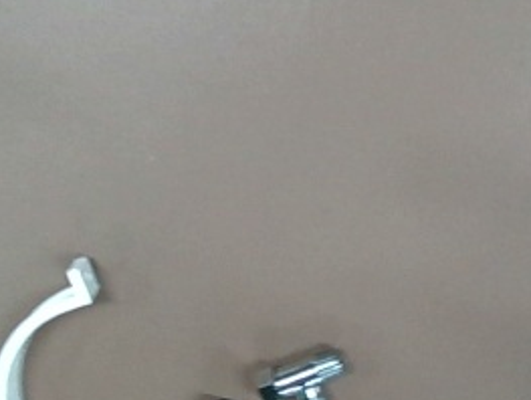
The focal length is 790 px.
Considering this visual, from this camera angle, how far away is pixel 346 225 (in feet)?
1.718

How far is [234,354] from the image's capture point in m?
0.551

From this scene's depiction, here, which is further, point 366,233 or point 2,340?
point 2,340

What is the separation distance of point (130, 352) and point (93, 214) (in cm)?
10.0

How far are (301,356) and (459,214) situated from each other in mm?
146

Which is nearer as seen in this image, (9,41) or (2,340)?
(9,41)

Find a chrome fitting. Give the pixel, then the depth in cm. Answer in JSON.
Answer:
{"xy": [301, 381], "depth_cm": 53.0}

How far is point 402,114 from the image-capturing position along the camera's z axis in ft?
1.657

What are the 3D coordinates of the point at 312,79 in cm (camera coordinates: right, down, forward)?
(3.1, -7.8, 50.8)

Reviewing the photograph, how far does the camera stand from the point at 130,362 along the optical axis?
22.07 inches

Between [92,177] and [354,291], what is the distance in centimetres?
19.3

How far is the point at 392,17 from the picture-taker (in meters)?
0.494

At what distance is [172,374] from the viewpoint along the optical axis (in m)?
0.559

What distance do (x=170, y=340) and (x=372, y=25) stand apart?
255mm

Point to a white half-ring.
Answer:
(9, 389)

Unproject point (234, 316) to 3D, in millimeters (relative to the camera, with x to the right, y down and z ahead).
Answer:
(-20, 80, 545)

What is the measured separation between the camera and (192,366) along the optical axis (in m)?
0.556

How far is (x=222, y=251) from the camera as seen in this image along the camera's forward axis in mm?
537
